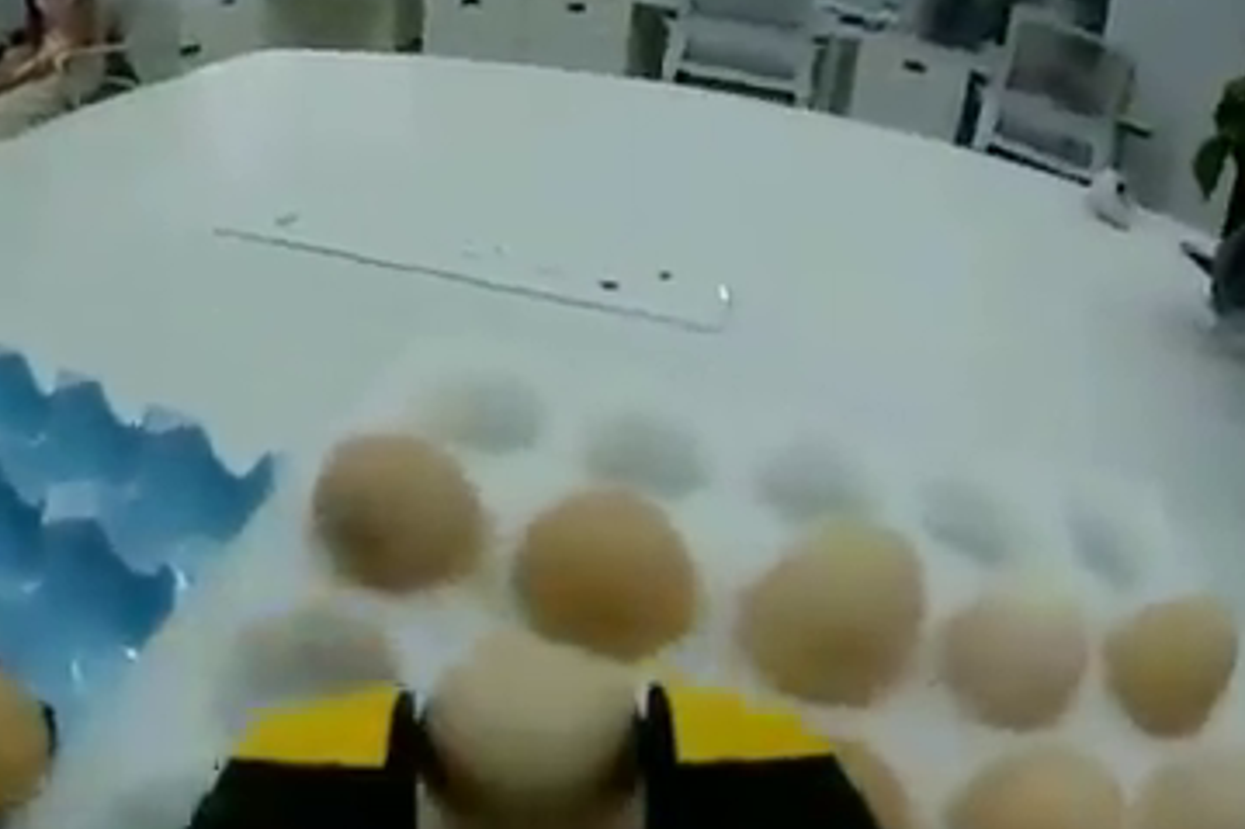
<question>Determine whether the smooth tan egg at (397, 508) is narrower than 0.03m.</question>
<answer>No.</answer>
